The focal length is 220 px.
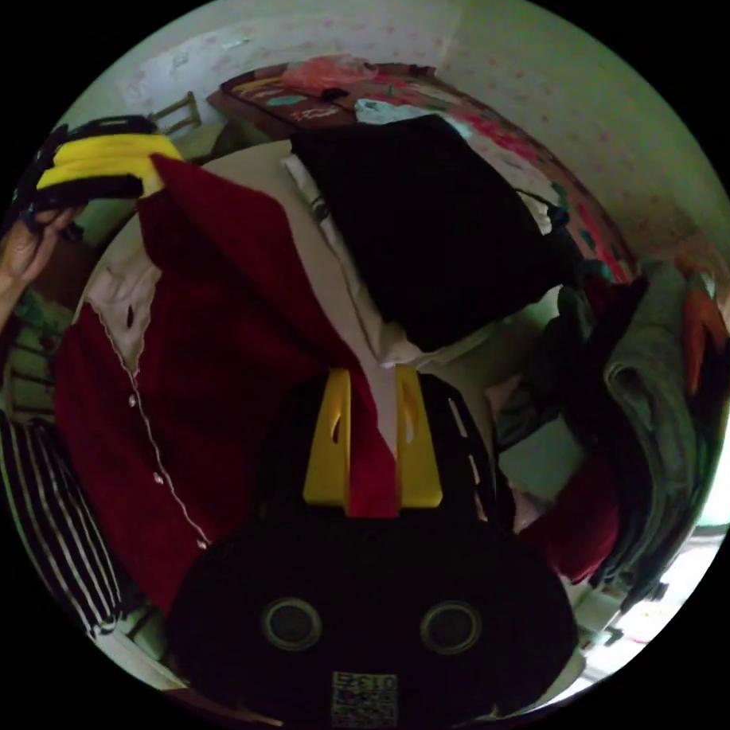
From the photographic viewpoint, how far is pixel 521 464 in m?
0.202

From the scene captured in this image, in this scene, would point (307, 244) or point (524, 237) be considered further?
point (307, 244)

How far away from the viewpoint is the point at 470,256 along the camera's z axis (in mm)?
279

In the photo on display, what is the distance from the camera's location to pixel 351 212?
30.5 cm

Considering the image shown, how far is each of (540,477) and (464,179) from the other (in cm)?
44.0

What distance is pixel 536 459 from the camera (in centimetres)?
18.8

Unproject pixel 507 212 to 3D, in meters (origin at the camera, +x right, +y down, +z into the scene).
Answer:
(0.228, -0.249, 0.269)

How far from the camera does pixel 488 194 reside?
27.0 cm

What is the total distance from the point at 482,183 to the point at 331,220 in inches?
10.34

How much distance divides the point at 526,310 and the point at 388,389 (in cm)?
34.7

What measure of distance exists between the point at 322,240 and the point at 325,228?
2.0 centimetres

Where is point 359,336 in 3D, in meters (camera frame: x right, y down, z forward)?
(-0.009, -0.043, 0.333)

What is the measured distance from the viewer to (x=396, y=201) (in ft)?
0.943

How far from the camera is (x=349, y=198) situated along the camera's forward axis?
11.84 inches

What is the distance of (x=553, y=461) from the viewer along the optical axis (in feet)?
0.563

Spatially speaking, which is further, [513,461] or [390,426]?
[390,426]

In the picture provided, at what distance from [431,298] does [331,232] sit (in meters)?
0.204

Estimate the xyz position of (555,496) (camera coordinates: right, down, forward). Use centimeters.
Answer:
(20.4, 14.0, 16.1)

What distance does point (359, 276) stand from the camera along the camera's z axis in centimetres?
33.2

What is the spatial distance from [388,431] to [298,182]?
0.462m
